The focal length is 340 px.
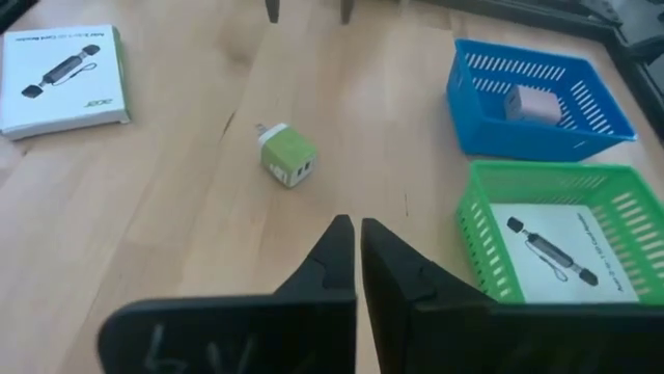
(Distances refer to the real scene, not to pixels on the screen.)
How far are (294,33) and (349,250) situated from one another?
0.37 m

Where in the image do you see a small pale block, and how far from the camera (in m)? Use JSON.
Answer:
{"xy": [532, 106], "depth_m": 0.341}

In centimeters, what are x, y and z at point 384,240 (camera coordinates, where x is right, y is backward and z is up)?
(1.4, -8.8, -1.4)

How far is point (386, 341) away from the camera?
0.08m

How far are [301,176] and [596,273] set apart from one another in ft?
0.80

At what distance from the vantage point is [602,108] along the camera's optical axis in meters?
0.33

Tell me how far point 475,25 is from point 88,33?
46.6 cm

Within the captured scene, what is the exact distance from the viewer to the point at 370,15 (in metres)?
0.44

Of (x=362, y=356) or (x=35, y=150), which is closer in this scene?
(x=362, y=356)

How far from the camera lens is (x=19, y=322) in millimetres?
195

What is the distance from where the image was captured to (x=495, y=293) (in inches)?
9.12

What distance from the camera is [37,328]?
195 millimetres

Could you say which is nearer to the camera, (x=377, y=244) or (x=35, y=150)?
(x=377, y=244)

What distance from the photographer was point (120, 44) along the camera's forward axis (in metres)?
0.34

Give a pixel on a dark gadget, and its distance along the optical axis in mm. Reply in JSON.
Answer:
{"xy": [549, 255], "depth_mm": 264}

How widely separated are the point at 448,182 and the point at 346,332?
0.958ft

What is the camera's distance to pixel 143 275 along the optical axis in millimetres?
220

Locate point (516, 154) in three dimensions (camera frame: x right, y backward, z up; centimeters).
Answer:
(17.7, -32.1, 3.0)

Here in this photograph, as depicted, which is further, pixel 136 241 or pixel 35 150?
pixel 35 150
